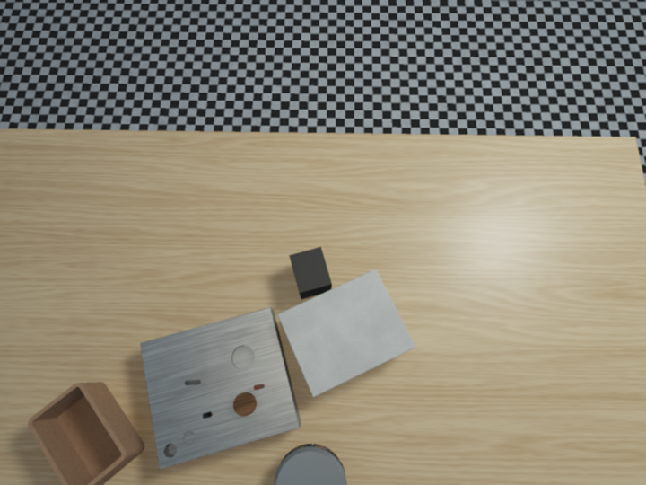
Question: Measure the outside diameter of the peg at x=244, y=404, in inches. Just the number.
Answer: 1.0

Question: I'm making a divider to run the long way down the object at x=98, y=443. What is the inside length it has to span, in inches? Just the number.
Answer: 3.8

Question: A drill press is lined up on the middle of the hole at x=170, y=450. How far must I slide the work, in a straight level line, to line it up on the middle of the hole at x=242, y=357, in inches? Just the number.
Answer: 5.1

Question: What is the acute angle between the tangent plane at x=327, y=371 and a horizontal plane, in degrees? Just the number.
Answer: 0

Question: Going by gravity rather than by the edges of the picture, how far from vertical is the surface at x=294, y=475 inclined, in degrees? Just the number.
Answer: 90

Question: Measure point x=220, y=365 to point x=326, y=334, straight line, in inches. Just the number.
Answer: 5.3

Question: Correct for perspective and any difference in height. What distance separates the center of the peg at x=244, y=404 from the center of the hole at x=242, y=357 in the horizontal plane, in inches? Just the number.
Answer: 2.1

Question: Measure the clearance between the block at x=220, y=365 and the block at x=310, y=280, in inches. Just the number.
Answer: 1.5

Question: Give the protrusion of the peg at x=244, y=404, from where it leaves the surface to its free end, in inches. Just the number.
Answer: 0.3

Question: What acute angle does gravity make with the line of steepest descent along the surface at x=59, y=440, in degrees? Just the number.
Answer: 0

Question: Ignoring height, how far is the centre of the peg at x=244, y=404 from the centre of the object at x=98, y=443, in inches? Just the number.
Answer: 7.5

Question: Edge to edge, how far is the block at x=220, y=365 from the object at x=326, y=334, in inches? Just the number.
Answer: 0.3

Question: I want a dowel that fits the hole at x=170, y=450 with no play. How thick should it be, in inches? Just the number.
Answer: 0.6

